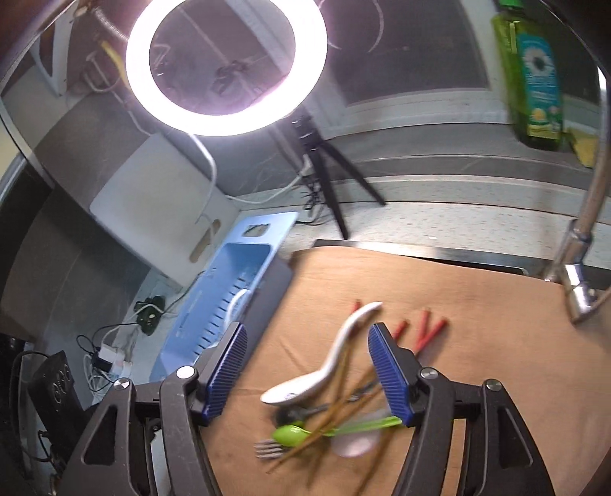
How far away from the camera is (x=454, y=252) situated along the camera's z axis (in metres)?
0.279

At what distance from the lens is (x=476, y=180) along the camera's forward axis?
267 millimetres

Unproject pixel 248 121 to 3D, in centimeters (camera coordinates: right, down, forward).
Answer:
(-8.0, -19.6, 27.3)

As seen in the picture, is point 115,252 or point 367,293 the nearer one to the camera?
point 367,293

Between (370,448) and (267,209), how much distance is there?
1.825 ft

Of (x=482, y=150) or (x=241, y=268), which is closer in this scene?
(x=482, y=150)

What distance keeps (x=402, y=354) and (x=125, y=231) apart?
60.7 centimetres

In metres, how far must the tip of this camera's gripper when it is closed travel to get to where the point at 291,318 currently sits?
0.180

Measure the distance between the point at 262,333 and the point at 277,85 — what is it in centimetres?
33.7

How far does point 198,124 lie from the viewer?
266mm

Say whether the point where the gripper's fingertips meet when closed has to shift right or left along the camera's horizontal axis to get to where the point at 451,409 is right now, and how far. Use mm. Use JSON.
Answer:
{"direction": "right", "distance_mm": 43}

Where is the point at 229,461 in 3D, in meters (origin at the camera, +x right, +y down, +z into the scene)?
(-0.100, 0.254, 0.214)

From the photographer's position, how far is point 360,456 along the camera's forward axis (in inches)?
6.59

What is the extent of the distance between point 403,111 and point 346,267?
0.316 m

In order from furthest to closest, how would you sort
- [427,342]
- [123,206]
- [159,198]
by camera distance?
[159,198]
[123,206]
[427,342]

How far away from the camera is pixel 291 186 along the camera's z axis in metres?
0.467

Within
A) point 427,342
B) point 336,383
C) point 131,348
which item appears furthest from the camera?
point 131,348

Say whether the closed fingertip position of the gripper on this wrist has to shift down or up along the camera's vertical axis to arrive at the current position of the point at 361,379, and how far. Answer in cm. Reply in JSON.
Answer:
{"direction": "down", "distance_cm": 8.1}

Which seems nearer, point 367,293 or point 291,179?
point 367,293

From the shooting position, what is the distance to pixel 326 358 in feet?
0.822

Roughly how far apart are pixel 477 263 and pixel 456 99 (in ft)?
0.940

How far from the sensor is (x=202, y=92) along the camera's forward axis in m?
0.300

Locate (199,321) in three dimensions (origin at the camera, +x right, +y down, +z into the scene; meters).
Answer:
(-0.207, 0.108, 0.413)

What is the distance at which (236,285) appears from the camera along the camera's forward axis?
46.1 centimetres

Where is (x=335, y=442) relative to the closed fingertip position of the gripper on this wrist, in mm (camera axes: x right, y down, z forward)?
(25, 121, 37)

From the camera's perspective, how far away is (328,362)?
237 millimetres

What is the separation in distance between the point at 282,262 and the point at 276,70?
26.8 centimetres
